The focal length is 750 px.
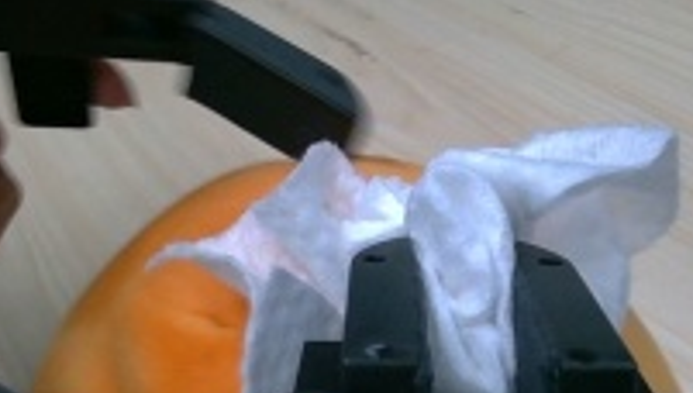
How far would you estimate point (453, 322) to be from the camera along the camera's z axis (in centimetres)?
8.7

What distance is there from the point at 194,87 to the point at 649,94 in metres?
0.228

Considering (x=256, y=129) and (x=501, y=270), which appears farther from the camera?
(x=256, y=129)

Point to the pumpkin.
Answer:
[149, 349]

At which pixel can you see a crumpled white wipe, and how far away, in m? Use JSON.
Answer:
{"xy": [546, 201], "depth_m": 0.097}

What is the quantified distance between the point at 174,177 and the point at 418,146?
106 mm

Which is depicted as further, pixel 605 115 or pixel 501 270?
pixel 605 115

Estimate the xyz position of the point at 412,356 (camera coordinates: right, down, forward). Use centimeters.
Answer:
(0.6, 1.5, 7.1)

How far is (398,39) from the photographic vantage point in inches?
15.46

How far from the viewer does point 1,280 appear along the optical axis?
0.295m

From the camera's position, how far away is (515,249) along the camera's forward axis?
9.4cm

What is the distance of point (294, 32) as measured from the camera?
1.357ft

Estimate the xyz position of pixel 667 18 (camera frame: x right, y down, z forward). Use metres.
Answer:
(0.159, -0.087, 0.369)

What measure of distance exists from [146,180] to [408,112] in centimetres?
11.9

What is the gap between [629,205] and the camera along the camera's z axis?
0.345ft

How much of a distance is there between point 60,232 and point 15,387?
7.9 centimetres

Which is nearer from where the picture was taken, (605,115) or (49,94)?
(49,94)

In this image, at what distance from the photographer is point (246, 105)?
0.533 ft

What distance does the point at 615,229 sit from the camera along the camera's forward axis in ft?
0.360
